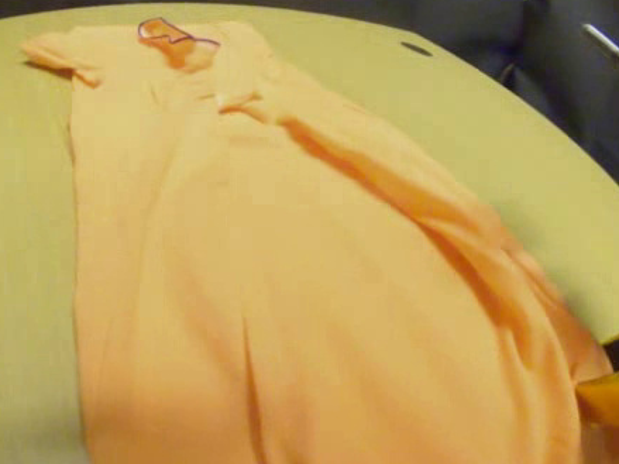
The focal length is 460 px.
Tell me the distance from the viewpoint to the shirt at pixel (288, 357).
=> Approximately 7.3 inches.
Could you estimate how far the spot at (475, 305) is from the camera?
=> The spot at (475, 305) sits about 10.2 inches away.
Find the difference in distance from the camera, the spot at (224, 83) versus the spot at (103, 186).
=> Roughly 4.1 inches.
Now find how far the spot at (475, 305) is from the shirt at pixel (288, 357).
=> Estimated: 5.3 inches.
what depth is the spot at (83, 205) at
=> Approximately 8.9 inches.
